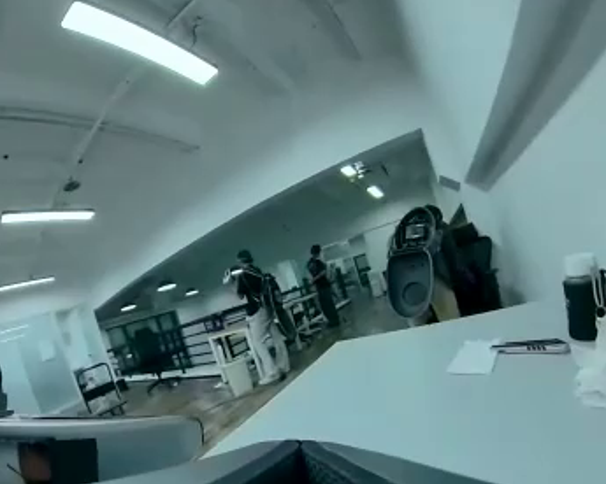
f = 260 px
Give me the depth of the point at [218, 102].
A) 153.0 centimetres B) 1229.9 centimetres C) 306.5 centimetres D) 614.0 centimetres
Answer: C
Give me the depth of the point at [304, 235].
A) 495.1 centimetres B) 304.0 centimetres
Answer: A
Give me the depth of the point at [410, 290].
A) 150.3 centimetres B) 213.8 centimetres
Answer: A
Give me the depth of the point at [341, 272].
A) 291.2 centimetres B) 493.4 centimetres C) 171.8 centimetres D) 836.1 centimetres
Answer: B
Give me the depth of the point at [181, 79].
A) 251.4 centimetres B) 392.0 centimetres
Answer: A
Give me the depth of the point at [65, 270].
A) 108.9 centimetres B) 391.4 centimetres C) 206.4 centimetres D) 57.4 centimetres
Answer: B
